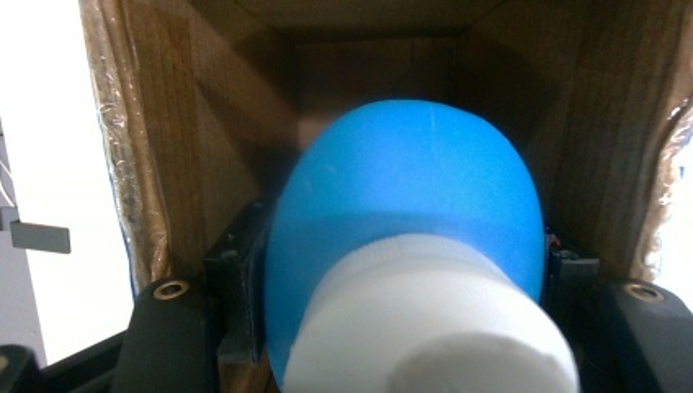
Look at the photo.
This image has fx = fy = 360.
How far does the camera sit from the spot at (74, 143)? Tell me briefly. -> About 24.1 cm from the camera.
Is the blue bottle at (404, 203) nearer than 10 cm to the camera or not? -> yes
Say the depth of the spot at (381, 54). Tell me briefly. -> That's 21.0 cm.
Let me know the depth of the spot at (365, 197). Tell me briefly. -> Looks like 6.9 cm.
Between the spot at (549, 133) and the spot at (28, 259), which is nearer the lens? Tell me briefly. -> The spot at (549, 133) is in front.
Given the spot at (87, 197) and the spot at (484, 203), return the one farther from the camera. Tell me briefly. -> The spot at (87, 197) is the more distant one.
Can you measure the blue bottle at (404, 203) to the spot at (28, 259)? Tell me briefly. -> That's roughly 32.2 cm.
